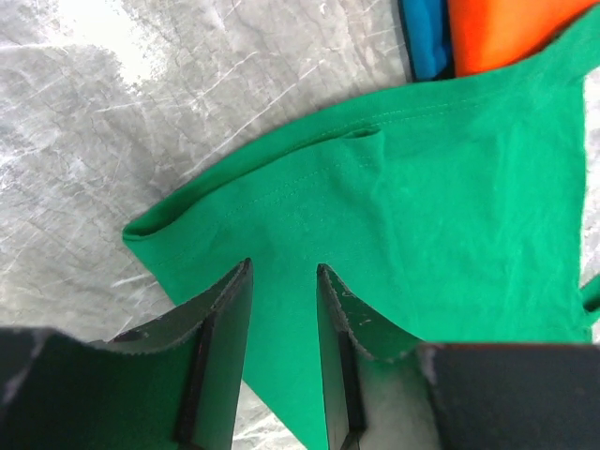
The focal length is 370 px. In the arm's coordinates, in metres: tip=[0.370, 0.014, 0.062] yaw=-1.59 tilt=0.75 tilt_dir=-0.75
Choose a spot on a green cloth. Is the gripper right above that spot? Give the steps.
Green cloth: at (436, 192)
Spot straight below the gripper: (241, 236)
Error right in the picture ~ 0.139 m
Error up in the picture ~ 0.006 m
Picture right, in the arm's axes = (cos(yaw), sin(yaw)) = (cos(-1.59), sin(-1.59)) = (-0.019, -1.000)
Picture up, in the arm's axes = (-sin(yaw), cos(yaw)) = (1.000, -0.019)
Move = error right * picture right + error up * picture up = 0.139 * (-0.019, -1.000) + 0.006 * (1.000, -0.019) = (0.003, -0.139) m
Target = tip + move = (0.370, 0.014) + (0.003, -0.139) = (0.373, -0.125) m
Distance to move = sqrt(0.003**2 + (-0.139)**2) = 0.139 m
Lined up (within 0.02 m)? 0.139 >= 0.02, so no
